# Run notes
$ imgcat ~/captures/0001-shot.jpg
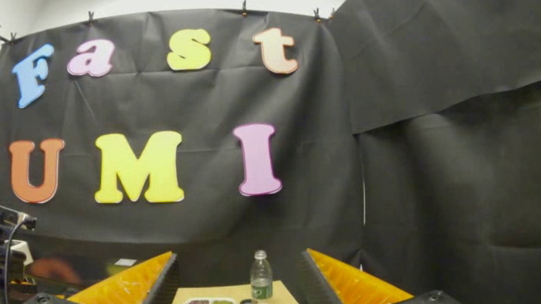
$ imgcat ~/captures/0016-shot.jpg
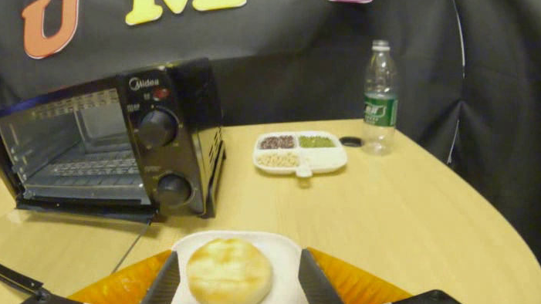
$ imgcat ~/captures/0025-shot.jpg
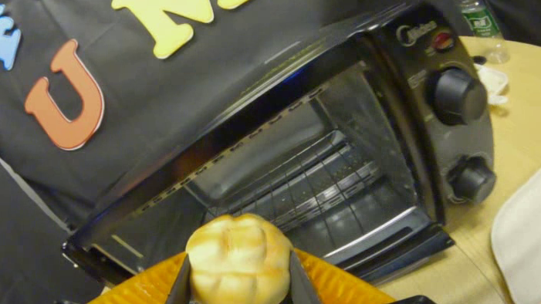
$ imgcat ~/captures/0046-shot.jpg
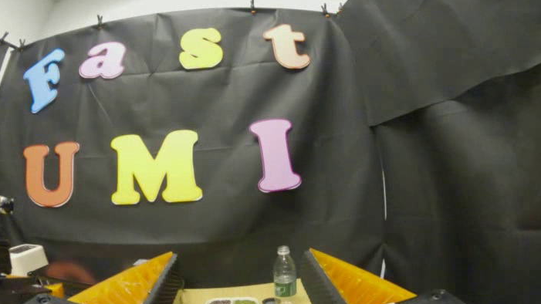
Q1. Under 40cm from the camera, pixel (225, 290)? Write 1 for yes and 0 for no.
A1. 0

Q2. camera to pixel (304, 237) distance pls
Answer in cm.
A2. 89.1cm.

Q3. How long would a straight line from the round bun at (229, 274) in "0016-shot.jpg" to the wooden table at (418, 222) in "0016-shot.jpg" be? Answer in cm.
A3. 24.1cm.

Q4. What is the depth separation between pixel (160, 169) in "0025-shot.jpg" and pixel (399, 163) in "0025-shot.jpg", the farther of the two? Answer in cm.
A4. 4.4cm.

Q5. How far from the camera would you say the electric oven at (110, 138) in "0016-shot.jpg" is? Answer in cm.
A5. 45.3cm.

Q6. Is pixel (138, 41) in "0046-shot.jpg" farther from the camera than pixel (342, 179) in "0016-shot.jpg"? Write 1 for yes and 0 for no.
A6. 1

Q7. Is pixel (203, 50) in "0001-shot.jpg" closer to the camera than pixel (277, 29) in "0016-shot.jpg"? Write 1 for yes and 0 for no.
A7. 0

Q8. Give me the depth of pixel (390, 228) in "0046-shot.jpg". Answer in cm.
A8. 87.4cm.

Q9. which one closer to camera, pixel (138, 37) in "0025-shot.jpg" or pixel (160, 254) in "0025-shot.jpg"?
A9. Pixel (160, 254) in "0025-shot.jpg".

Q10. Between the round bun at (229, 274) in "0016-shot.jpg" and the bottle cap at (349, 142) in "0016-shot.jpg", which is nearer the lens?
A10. The round bun.

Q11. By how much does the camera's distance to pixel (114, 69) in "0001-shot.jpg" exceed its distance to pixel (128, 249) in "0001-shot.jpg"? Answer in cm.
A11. 13.9cm.

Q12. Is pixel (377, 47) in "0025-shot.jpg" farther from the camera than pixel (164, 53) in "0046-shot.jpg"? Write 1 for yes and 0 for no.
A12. 0

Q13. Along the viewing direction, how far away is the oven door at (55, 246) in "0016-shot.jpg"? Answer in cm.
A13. 21.7cm.

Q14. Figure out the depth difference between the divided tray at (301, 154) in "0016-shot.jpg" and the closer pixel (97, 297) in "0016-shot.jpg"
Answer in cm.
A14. 36.3cm.

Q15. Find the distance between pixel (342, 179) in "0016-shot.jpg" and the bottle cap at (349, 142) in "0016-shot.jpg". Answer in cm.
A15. 15.5cm.

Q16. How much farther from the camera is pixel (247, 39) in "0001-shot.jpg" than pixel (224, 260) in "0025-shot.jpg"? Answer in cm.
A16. 97.2cm.

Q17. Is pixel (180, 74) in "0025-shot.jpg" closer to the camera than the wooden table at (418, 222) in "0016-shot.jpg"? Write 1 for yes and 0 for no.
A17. 0

